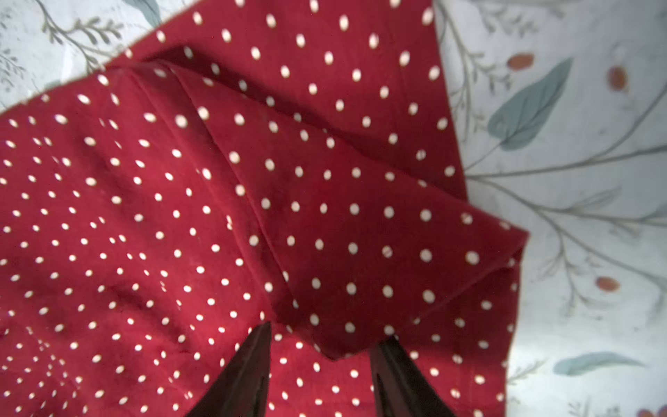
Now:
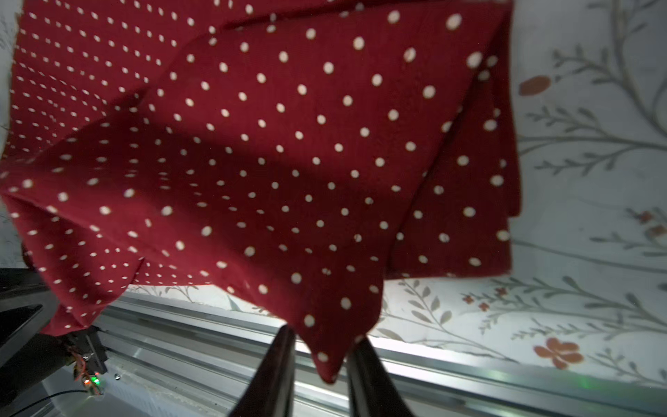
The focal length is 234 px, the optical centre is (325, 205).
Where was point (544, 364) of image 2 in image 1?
out of view
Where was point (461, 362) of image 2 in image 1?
out of view
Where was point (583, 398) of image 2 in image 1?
out of view
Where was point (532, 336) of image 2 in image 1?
out of view
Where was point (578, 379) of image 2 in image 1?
out of view
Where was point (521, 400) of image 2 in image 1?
out of view
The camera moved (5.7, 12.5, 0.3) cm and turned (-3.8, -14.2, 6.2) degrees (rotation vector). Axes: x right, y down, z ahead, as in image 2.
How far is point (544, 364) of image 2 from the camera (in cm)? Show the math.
Same point in image 1: out of view, so can't triangulate
Depth by eye: about 10.9 cm
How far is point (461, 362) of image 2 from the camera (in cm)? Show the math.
Same point in image 1: out of view, so can't triangulate
Depth by eye: about 13.1 cm
